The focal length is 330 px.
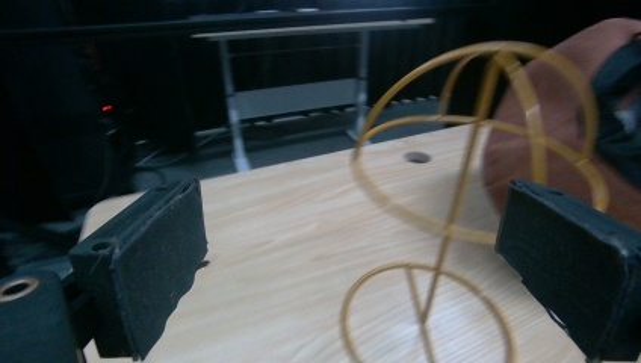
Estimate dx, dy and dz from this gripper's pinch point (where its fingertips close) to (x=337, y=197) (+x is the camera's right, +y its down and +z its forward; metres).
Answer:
(0.017, 0.017, 0.402)

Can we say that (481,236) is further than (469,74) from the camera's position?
No

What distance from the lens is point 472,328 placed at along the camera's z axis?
31.9 centimetres

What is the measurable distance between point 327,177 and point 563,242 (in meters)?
0.496

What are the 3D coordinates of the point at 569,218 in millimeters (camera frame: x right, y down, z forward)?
(55, 8, 72)

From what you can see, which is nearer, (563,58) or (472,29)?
(563,58)

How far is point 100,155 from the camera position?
4.503 ft

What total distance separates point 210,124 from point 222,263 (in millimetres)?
1873

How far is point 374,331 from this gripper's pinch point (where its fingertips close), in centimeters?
25.1

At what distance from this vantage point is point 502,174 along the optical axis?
1.158 feet

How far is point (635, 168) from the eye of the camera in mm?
263

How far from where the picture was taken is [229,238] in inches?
17.31

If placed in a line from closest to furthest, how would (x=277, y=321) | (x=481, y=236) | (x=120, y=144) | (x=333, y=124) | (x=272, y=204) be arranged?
(x=277, y=321), (x=481, y=236), (x=272, y=204), (x=120, y=144), (x=333, y=124)

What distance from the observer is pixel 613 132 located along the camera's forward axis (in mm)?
278

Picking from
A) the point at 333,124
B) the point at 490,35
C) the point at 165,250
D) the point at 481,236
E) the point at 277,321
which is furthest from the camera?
the point at 333,124

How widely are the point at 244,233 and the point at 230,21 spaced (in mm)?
886

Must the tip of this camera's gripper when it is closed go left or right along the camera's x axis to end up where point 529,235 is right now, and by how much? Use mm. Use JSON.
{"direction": "right", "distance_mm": 44}

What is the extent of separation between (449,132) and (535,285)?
69.7 centimetres

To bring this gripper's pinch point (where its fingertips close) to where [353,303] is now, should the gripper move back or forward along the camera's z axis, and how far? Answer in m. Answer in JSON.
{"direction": "forward", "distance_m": 0.234}

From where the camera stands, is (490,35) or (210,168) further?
(210,168)

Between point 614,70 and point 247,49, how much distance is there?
176.0cm

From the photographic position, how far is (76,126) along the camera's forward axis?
1257mm

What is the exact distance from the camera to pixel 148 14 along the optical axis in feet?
4.863

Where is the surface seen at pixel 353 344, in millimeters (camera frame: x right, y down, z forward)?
(30, 153, 308)

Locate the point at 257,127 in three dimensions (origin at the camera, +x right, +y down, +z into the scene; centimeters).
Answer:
(-44.1, -38.0, 230.8)

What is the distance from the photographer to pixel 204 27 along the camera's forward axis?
1055 mm

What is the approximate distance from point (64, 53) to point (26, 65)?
140mm
